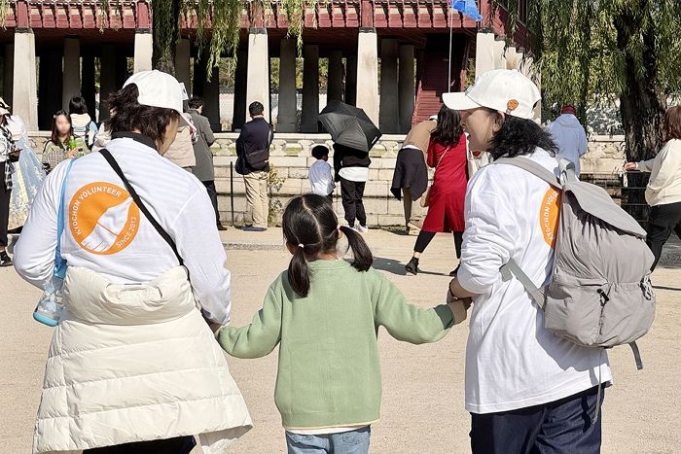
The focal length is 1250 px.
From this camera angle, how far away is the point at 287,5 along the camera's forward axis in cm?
1675

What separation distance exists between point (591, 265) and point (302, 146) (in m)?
16.7

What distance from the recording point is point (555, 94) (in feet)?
68.1

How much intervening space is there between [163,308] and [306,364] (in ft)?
1.92

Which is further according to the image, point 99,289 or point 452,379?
point 452,379

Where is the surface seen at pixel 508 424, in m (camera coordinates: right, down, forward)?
(0.53, 0.62, 3.92)

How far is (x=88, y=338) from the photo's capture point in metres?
3.78

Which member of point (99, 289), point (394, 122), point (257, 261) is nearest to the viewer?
point (99, 289)

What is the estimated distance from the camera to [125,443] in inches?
152

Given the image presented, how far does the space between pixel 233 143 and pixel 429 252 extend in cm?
588

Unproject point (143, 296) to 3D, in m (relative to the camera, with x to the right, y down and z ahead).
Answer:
(-0.59, 0.21, 3.72)

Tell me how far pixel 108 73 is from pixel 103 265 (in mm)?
50599

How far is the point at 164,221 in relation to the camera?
3.80 m

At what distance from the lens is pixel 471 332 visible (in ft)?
13.1

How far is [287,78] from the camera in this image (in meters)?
46.9

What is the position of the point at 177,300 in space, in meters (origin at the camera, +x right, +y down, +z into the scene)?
(-0.49, 0.22, 3.77)

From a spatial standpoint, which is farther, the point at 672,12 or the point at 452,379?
the point at 672,12

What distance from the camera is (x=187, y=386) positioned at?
12.4 ft

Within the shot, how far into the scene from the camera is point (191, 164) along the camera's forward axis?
14633 mm

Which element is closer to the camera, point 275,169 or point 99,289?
point 99,289

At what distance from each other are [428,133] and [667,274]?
351cm

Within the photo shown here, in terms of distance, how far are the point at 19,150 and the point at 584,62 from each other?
918 centimetres

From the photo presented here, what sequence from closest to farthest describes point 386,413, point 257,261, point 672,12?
point 386,413, point 257,261, point 672,12
